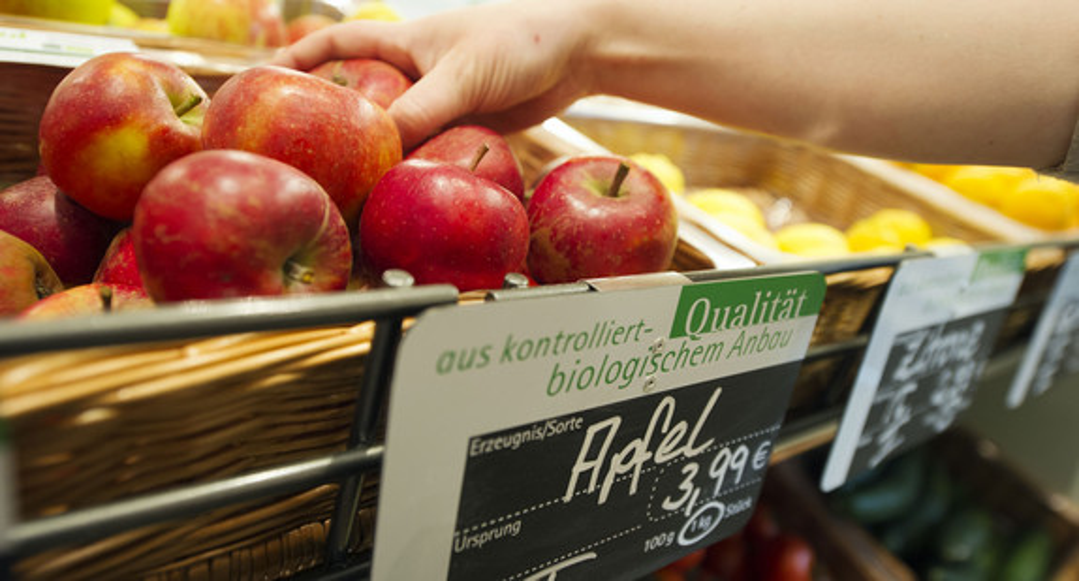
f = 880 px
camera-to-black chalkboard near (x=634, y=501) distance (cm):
38.4
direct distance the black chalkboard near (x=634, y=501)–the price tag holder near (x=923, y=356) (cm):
23.6
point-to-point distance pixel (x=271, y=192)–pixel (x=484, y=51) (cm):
21.8
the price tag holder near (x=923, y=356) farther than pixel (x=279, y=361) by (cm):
22.6
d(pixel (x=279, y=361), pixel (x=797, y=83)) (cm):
34.1
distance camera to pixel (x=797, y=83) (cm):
49.8
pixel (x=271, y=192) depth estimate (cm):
31.9
